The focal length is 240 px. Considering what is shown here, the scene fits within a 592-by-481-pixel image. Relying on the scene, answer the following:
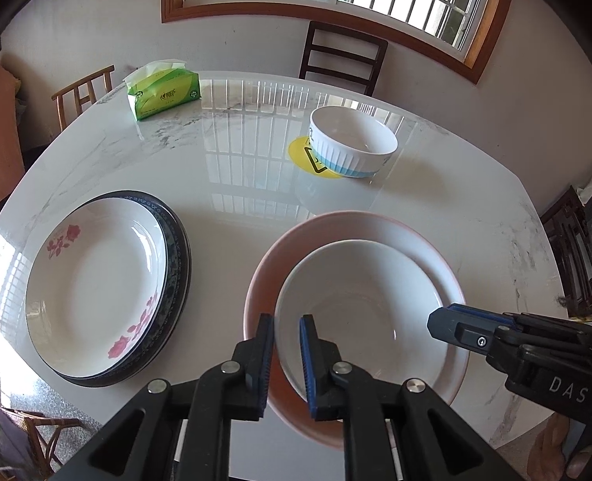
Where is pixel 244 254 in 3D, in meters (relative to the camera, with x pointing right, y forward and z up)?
(-0.047, 0.217, -0.012)

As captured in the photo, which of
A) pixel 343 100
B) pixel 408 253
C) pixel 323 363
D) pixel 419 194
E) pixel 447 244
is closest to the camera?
pixel 323 363

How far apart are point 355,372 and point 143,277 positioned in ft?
0.593

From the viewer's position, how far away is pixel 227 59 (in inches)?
32.83

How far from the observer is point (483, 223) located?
1.038 feet

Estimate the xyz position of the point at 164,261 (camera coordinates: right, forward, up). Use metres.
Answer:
(-0.098, 0.160, -0.015)

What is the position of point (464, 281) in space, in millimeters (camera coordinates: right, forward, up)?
(210, 242, -47)

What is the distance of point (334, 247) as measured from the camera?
0.445 ft

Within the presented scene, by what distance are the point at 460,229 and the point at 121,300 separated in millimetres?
417

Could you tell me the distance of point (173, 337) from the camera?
0.542 ft

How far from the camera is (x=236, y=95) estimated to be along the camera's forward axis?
397mm

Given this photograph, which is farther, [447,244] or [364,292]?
[447,244]

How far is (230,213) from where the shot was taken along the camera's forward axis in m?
0.240

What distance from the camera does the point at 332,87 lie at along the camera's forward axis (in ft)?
1.603

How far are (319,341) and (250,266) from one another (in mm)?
133

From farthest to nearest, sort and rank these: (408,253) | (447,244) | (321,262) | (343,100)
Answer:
(343,100) → (447,244) → (408,253) → (321,262)

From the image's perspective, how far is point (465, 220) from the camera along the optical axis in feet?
1.006

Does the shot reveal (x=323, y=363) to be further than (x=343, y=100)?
No

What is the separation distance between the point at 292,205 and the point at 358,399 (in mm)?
219

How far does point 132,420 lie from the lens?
1.68 inches

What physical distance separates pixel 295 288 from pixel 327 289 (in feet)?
0.096

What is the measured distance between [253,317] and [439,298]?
0.117 metres

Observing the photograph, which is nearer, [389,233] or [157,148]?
[389,233]
